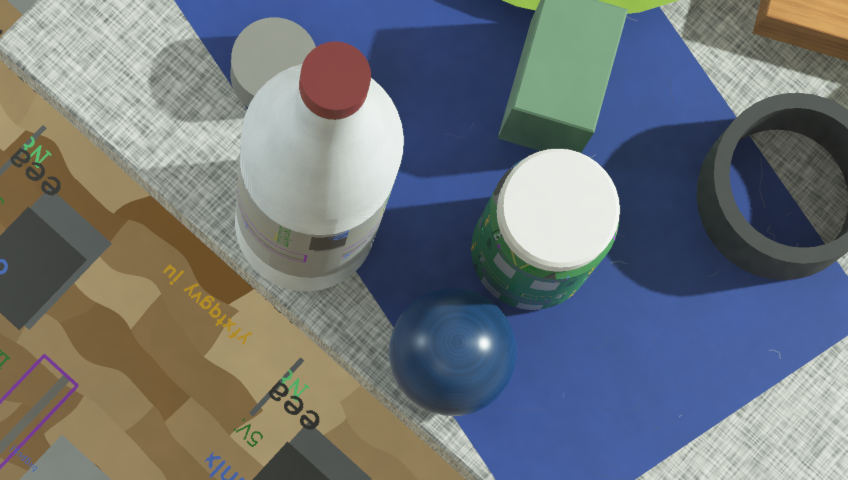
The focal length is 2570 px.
Can you tell how far the ball at pixel (x=452, y=352) is from the camera in feet? Leave out the unit.
4.3
Do you think the bottle at pixel (x=316, y=169) or the block at pixel (x=563, y=74) is closer to the camera?
bottle
Give me the depth of the surface at (x=787, y=292). (in feet) Leave out the unit.
4.6
The surface at (x=29, y=452) is how far from the camera in feet? Leave out the unit.
6.4
dist the ball at pixel (x=452, y=352) to the block at pixel (x=563, y=74) in feet? Leave out the unit.
0.5
How far does the surface at (x=263, y=178) lie from the point of view of this shot in feet? Leave out the unit.
3.9
From the camera, how far is the surface at (x=290, y=230) in feet? Leave out the unit.
4.0
